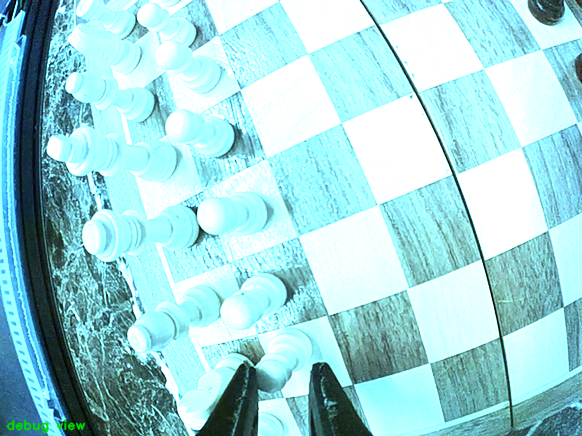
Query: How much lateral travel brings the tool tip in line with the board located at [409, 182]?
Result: 1.6in right.
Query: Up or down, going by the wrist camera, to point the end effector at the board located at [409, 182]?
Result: Up.
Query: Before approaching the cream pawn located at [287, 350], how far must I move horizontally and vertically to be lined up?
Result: 0.0in right, 0.1in up.
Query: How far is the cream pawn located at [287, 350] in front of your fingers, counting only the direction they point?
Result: About 0.4in.
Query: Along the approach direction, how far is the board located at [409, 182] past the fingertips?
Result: About 1.2in.
